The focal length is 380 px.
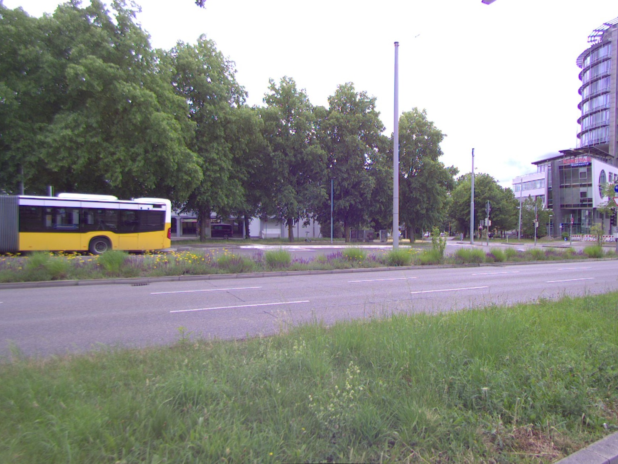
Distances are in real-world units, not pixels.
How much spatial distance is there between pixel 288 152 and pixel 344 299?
26649mm

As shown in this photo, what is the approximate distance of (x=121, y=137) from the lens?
23.3 m

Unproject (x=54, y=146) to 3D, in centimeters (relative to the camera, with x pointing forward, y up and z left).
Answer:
(2135, 440, 1361)

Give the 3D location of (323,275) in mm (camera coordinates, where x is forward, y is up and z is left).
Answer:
(13743, -1509, -537)

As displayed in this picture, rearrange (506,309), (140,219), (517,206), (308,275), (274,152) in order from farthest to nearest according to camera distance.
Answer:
(517,206), (274,152), (140,219), (308,275), (506,309)

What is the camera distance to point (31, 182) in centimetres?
2941

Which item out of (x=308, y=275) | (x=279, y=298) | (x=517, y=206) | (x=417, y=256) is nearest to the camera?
(x=279, y=298)

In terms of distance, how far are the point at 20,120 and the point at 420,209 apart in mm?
32324

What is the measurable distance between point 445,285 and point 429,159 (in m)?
28.2

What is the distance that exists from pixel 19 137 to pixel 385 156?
30379mm

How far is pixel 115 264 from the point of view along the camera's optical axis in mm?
13332

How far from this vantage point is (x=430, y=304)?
777 cm

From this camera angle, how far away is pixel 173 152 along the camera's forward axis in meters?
23.9

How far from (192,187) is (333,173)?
45.7ft

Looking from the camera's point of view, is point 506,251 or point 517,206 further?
point 517,206

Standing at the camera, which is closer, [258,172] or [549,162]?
[258,172]

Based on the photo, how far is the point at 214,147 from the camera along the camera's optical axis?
29141 millimetres

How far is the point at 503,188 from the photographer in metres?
70.2

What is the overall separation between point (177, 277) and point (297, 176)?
25.0 meters

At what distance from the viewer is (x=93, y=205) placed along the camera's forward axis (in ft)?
67.0

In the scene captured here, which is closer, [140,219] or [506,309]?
[506,309]

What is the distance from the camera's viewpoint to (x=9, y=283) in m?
11.5

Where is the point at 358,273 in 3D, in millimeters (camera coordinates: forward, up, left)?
(14409, -1513, -1912)
